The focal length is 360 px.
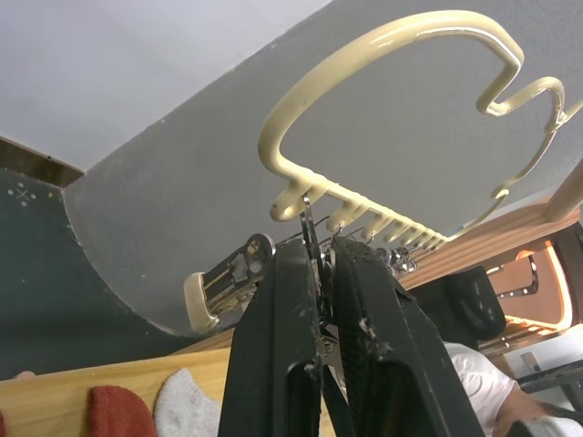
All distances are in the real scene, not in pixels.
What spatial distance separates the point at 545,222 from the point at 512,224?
0.039 m

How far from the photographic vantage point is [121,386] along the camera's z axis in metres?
0.308

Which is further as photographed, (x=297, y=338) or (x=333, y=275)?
(x=333, y=275)

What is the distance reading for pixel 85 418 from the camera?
26.9 cm

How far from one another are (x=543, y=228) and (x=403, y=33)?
51.9 cm

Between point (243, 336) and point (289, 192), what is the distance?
51mm

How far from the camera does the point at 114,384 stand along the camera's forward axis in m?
0.302

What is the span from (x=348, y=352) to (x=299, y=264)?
0.021 meters

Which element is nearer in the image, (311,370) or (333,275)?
(311,370)

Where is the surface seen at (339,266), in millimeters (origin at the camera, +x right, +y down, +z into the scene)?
(12, 12, 84)

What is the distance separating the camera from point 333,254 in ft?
0.291

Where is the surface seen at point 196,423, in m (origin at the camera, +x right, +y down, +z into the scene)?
(-0.090, 0.208, 0.353)

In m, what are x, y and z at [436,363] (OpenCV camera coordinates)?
(0.026, 0.026, 0.061)

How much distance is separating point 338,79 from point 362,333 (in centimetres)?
5.2

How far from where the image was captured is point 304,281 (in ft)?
0.242

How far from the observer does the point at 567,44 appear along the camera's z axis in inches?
23.23

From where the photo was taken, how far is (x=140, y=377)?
330mm

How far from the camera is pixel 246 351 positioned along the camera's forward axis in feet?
0.209

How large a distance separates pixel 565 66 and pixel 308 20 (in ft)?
1.616

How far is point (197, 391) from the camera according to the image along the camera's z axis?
1.241 feet
